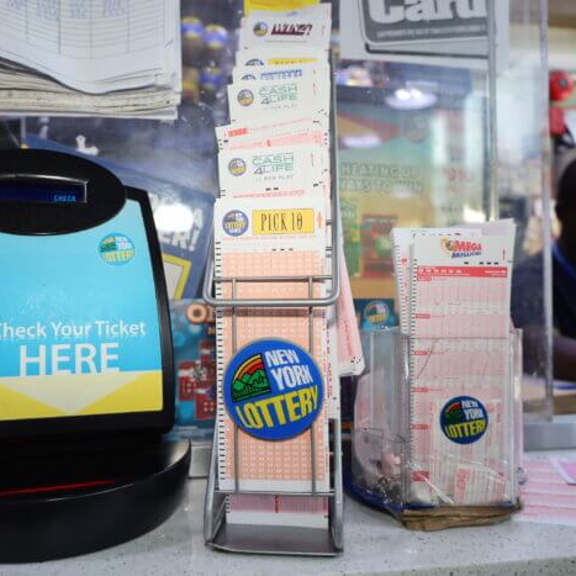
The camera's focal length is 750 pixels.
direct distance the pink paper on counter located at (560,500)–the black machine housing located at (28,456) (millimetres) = 427
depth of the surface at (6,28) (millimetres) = 666
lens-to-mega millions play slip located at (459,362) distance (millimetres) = 564
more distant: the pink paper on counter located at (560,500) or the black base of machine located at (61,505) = pink paper on counter
